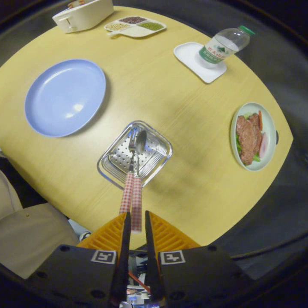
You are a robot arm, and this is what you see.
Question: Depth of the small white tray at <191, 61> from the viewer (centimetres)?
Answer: The small white tray at <191, 61> sits about 28 cm away.

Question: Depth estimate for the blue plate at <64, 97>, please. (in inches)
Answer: Around 10 in.

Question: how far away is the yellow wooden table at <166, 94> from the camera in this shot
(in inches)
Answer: Somewhere near 12 in.

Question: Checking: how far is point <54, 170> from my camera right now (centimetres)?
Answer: I'd estimate 28 cm.

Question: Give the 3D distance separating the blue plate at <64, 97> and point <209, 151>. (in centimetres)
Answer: approx 38 cm

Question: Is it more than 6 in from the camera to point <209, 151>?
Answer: Yes

